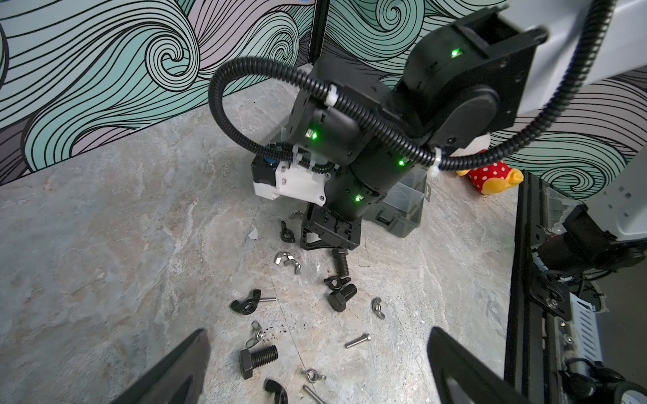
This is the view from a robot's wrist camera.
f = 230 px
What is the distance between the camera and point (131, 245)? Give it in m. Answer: 0.312
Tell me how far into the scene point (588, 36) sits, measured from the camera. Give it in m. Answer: 0.133
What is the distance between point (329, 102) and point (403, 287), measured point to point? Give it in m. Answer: 0.301
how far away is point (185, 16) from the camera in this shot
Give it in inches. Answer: 17.2
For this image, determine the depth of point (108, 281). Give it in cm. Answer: 28.1
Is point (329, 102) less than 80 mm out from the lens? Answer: No.
